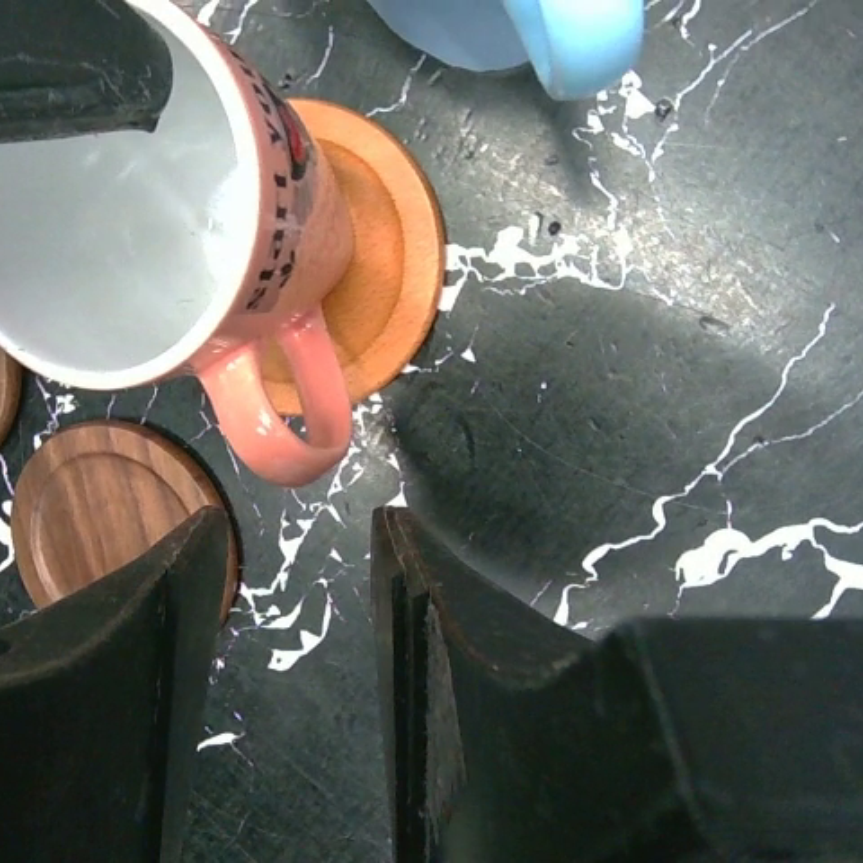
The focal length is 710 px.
If the arm jogs its gripper a bit to the right in the camera image, does that move it toward or away from the light blue cup?
1: away from
2: toward
Answer: 2
To centre the light blue cup by extending the frame, which side should I extend, left or right?
1: left
2: right
Answer: 2
